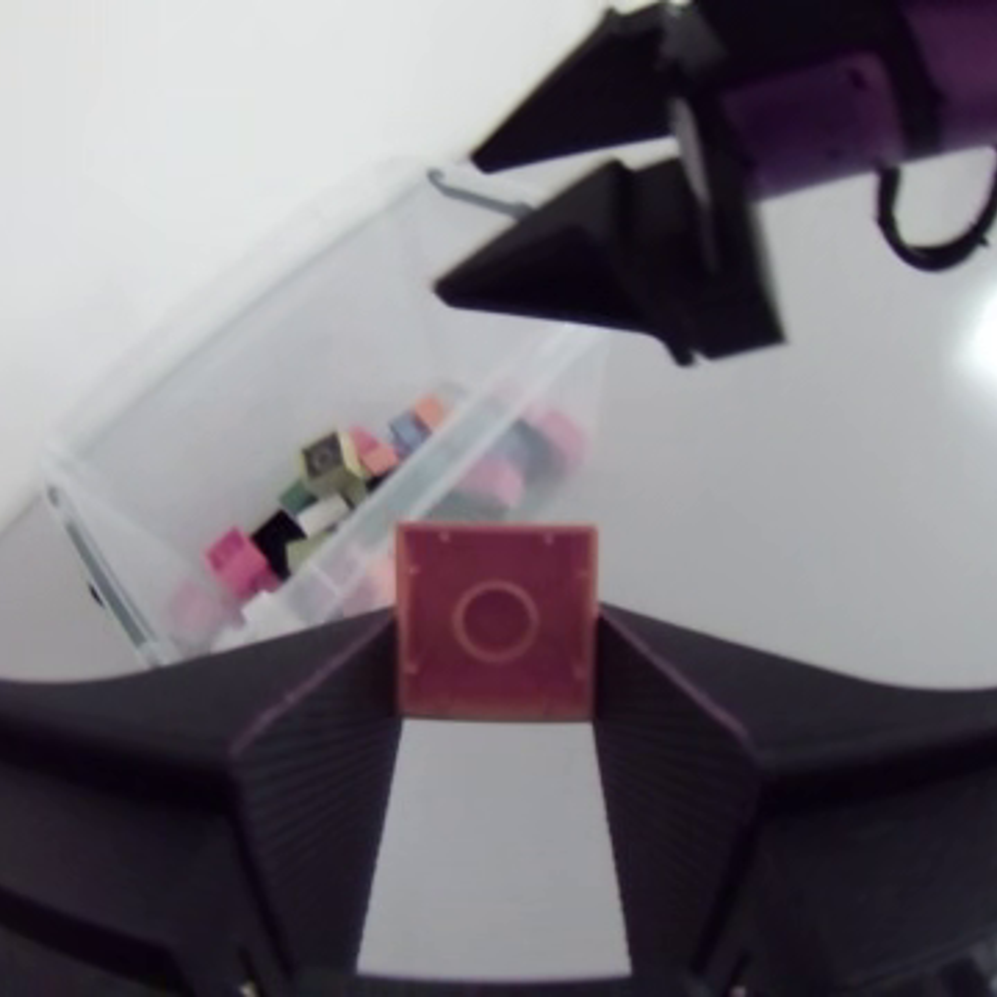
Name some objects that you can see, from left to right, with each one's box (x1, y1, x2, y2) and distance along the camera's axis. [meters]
clear plastic bin: [47, 166, 607, 665], 0.377 m
pink cube: [205, 529, 280, 604], 0.356 m
pink cube: [349, 426, 399, 479], 0.398 m
blue cube: [390, 413, 429, 457], 0.410 m

